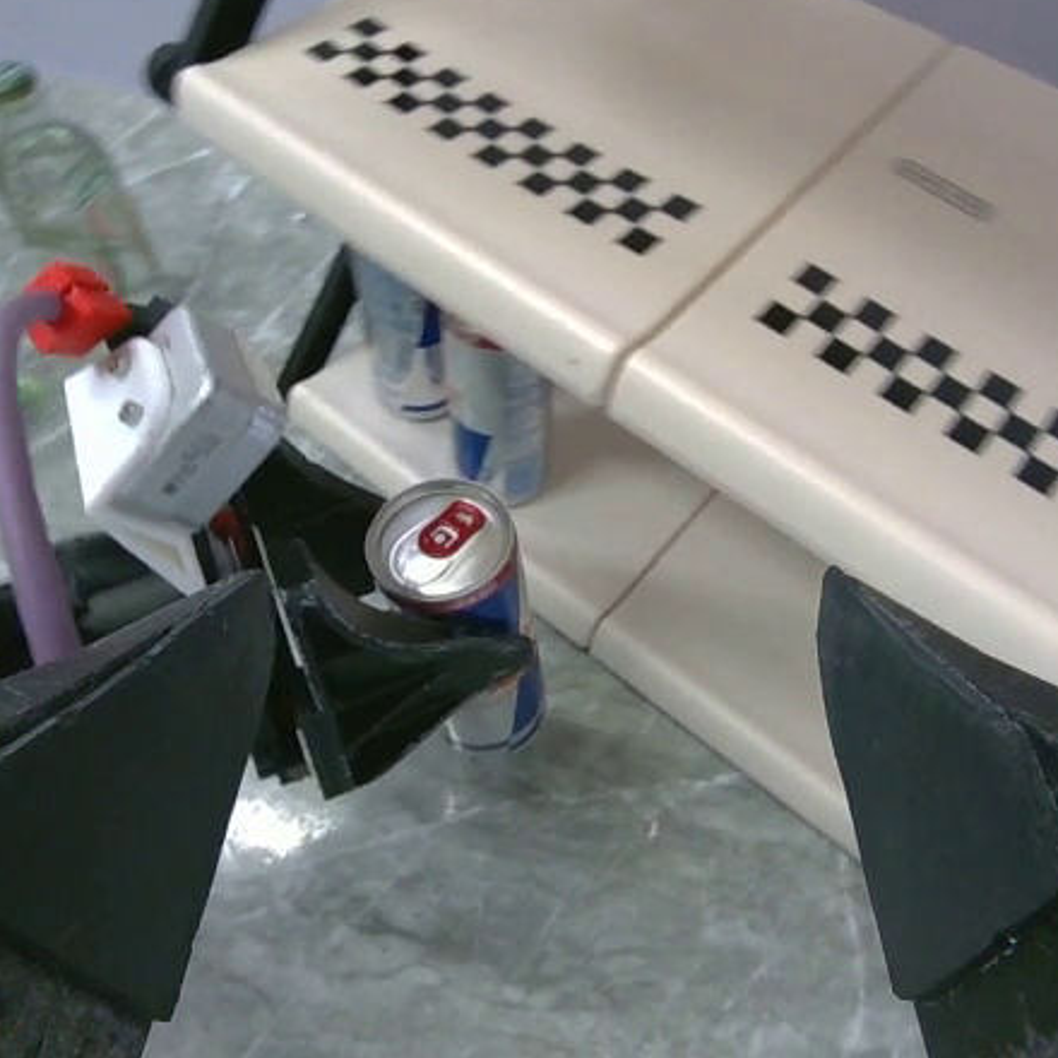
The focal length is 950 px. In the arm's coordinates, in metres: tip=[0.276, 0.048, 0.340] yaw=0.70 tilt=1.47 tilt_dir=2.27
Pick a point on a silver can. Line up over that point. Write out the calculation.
Silver can: pixel (498, 397)
Going straight down, the gripper lands at: (550, 930)
Gap right in the picture ≈ -0.029 m
Gap up in the picture ≈ 0.210 m
Picture right, in the arm's axes = (cos(yaw), sin(yaw)) = (cos(0.70), sin(0.70)) = (0.765, 0.644)
Picture up, in the arm's axes = (-sin(yaw), cos(yaw)) = (-0.644, 0.765)
Move = gap right * picture right + gap up * picture up = -0.029 * (0.765, 0.644) + 0.210 * (-0.644, 0.765) = (-0.157, 0.142) m
Target = tip + move = (0.276, 0.048) + (-0.157, 0.142) = (0.119, 0.190) m
Distance to move = sqrt((-0.157)^2 + 0.142^2) = 0.212 m
Already lined up (within 0.02 m)? 0.212 >= 0.02, so no
